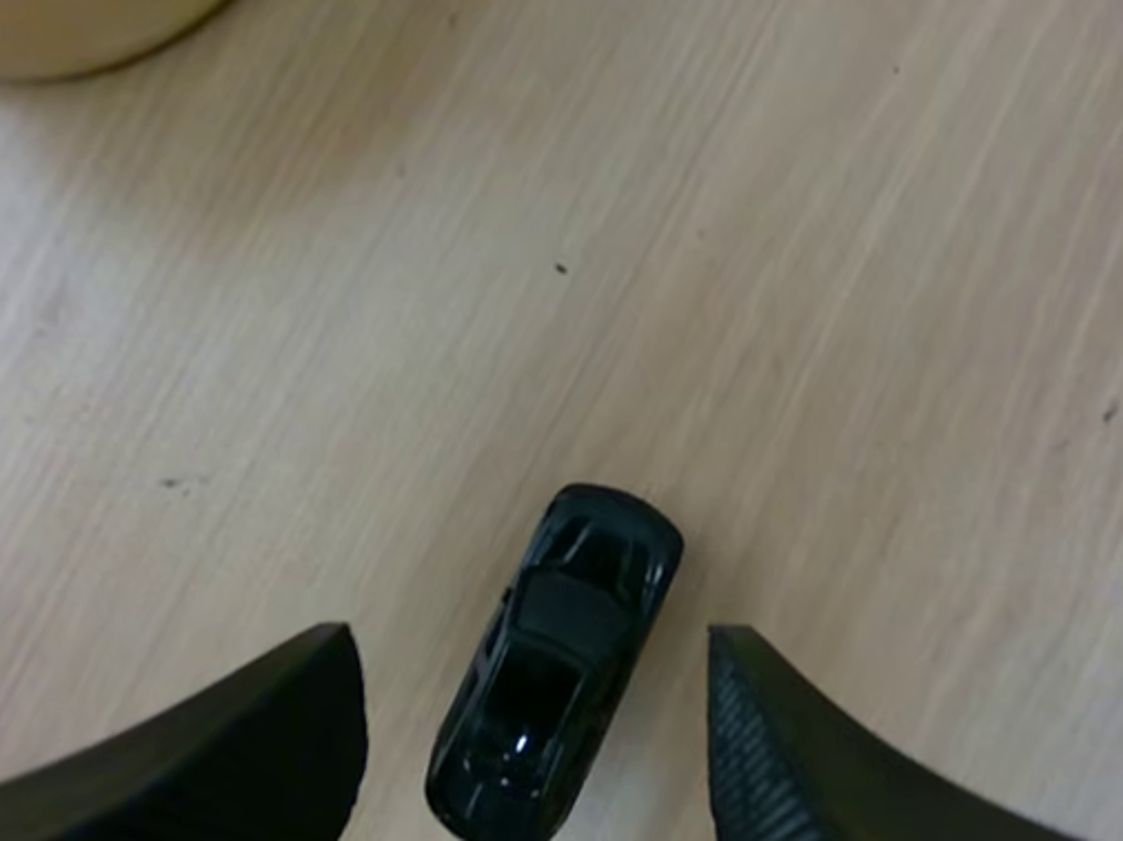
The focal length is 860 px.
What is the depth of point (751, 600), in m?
0.17
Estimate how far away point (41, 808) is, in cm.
7.1
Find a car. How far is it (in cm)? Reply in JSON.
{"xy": [555, 675], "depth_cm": 14.9}
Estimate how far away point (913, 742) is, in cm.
16.2
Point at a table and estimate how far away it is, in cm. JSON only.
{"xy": [982, 220], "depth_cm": 17.1}
